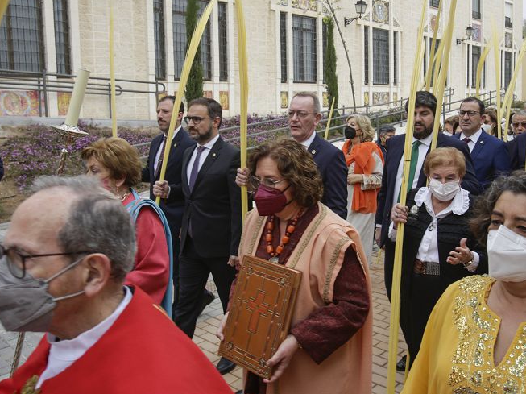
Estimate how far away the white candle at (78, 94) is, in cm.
355.3
